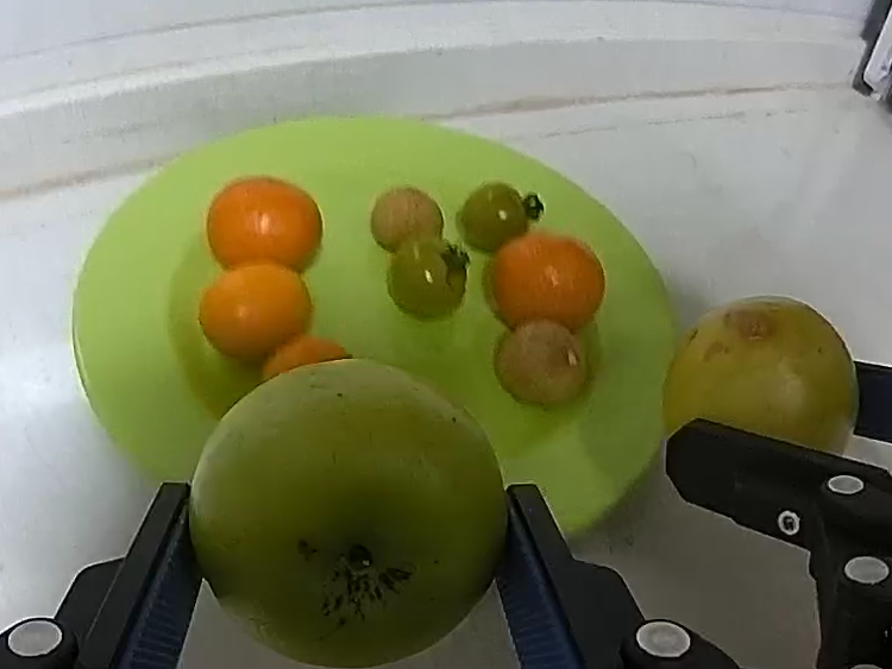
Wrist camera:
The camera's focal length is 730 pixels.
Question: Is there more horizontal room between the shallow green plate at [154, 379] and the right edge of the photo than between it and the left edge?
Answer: yes

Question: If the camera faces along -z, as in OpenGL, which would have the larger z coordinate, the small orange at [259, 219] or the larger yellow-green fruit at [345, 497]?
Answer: the larger yellow-green fruit

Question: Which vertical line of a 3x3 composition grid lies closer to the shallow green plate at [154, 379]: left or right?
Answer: left

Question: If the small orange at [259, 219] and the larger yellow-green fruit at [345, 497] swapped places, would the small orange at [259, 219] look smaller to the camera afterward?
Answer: no

